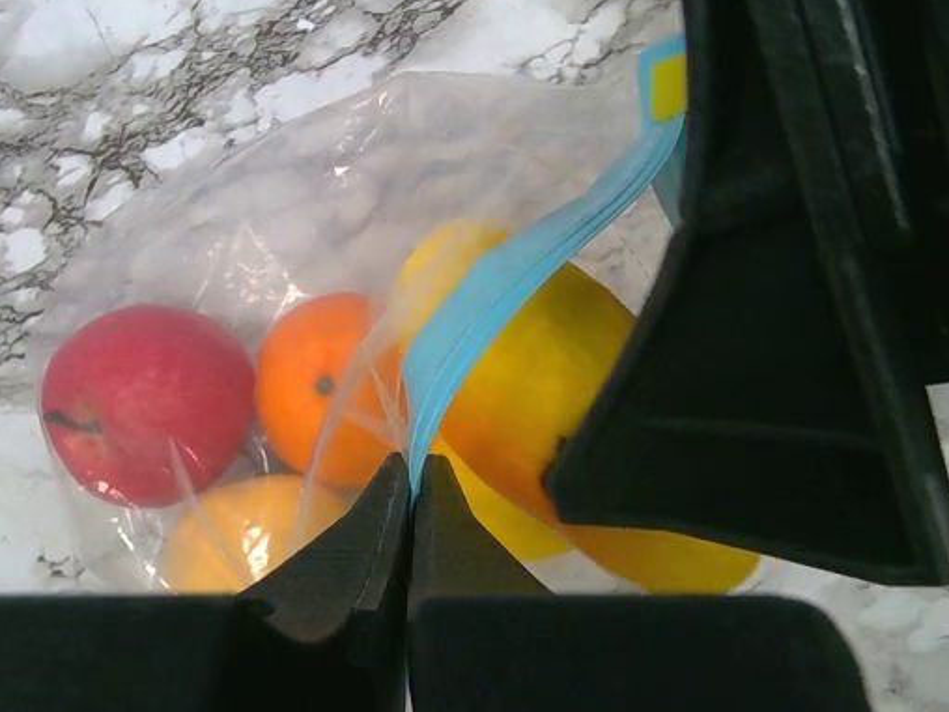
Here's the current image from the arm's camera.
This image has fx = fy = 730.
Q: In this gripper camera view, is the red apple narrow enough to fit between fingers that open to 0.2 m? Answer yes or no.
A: yes
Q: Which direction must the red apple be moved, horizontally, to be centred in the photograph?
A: right
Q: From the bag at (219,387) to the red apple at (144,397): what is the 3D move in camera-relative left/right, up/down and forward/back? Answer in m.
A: left by 0.024 m, down by 0.003 m, back by 0.011 m
